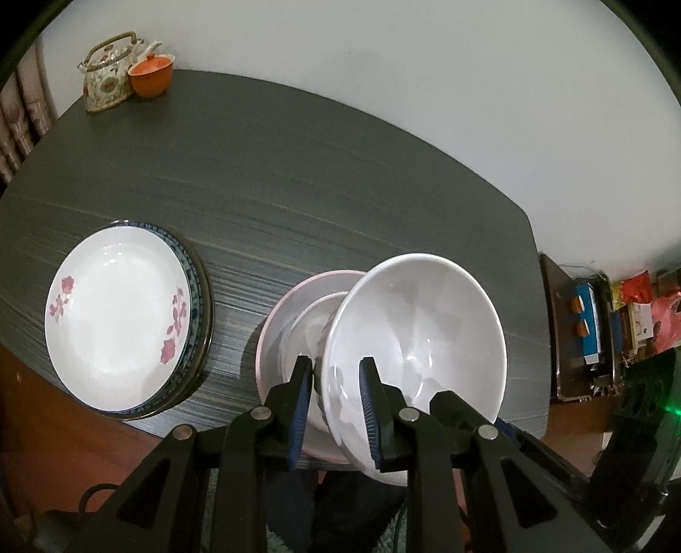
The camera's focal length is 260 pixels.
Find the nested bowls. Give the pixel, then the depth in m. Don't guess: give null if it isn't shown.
column 298, row 336, 0.222 metres
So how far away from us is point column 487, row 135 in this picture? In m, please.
Looks like 0.419 metres.
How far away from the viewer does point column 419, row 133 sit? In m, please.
About 0.461 metres.
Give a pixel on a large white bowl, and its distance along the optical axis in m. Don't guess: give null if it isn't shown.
column 415, row 336, 0.171 metres
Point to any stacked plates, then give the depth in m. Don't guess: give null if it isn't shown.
column 124, row 319, 0.168 metres
